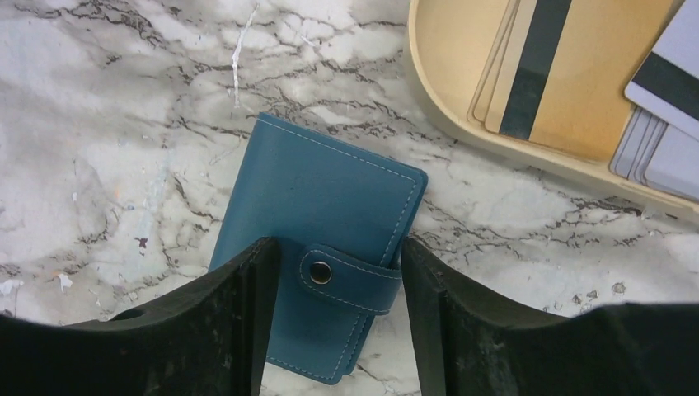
**Direction check: does moving the small metal snap seen at <321, 272> to the tan oval tray seen at <443, 70> mean going left or right in the image?**
right

**In this photo, which way must the small metal snap seen at <321, 272> travel vertically to reach the tan oval tray seen at <443, 70>: up or down?**
up

